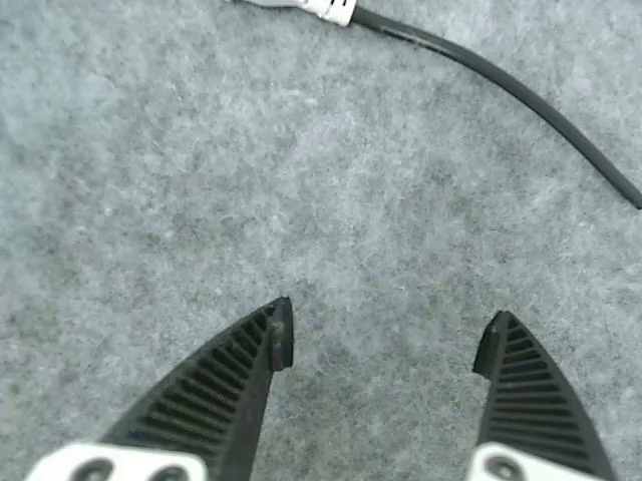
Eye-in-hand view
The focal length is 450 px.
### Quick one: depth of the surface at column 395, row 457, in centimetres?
13.9 cm.

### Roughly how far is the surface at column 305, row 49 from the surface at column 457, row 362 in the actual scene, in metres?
0.107 m.

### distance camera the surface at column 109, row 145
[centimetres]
11.9 cm.

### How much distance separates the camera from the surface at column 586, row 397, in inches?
6.2 in.

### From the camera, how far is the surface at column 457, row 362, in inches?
5.7 in.

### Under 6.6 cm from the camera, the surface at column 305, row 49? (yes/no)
No.

